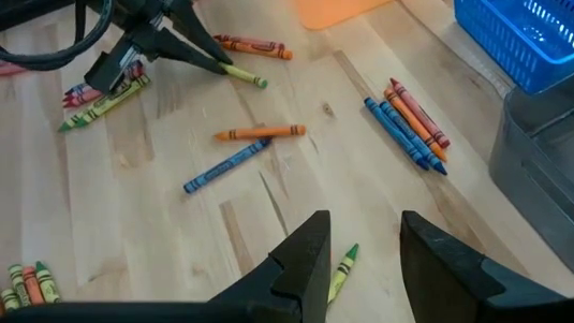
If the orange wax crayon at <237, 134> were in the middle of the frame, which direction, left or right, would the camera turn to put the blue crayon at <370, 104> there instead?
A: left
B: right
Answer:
B
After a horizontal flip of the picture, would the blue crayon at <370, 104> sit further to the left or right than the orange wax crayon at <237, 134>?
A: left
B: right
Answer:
A
